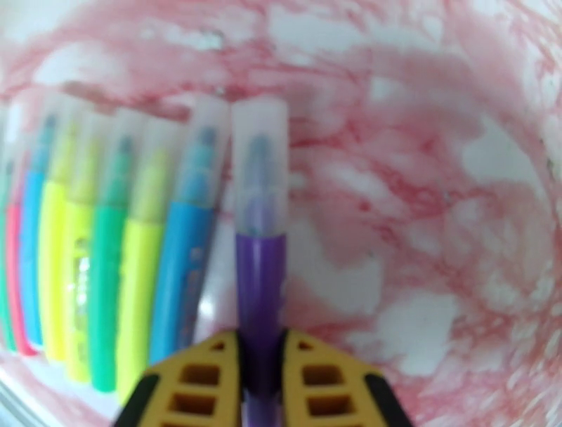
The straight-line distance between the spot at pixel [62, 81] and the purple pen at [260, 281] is 13.1 cm.
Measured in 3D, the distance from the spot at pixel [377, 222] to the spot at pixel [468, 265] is 5.0 cm.
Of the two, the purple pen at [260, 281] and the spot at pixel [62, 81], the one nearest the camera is the purple pen at [260, 281].
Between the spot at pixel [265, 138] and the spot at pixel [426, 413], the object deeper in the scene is the spot at pixel [426, 413].
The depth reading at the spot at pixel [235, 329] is 8.7 cm.
